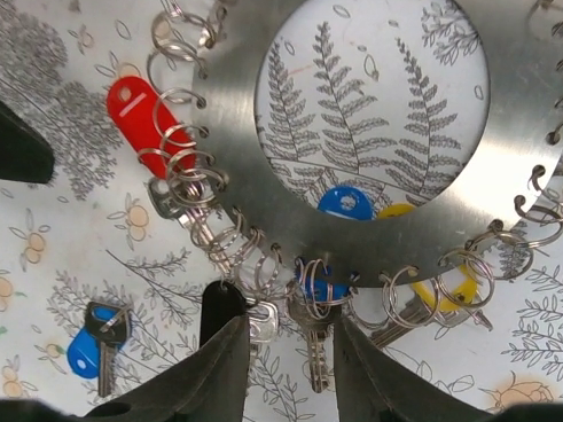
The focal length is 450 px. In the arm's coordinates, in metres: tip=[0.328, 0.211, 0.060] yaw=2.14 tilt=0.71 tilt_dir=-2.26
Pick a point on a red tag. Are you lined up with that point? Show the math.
Red tag: pixel (131, 98)
Going straight down, the gripper lands at: (317, 295)
Offset right in the picture ≈ -0.081 m
Offset up in the picture ≈ 0.081 m
Picture right, in the arm's axes = (cos(yaw), sin(yaw)) = (cos(2.14), sin(2.14)) = (-0.539, 0.842)
Picture up, in the arm's axes = (-sin(yaw), cos(yaw)) = (-0.842, -0.539)
Move = offset right × picture right + offset up × picture up = -0.081 × (-0.539, 0.842) + 0.081 × (-0.842, -0.539) = (-0.025, -0.112) m
Target = tip + move = (0.328, 0.211) + (-0.025, -0.112) = (0.303, 0.099) m
Length of the move = √((-0.025)² + (-0.112)²) = 0.115 m
Lined up (within 0.02 m)? 0.115 ≥ 0.02, so no
